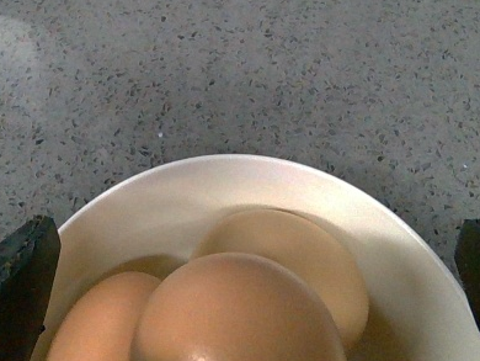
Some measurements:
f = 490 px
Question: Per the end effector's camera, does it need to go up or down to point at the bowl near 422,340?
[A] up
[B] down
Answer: B

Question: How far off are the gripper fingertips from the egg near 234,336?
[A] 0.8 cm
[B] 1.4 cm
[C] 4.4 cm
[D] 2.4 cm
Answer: D

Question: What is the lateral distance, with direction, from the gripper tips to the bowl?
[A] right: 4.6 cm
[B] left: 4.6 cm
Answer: A

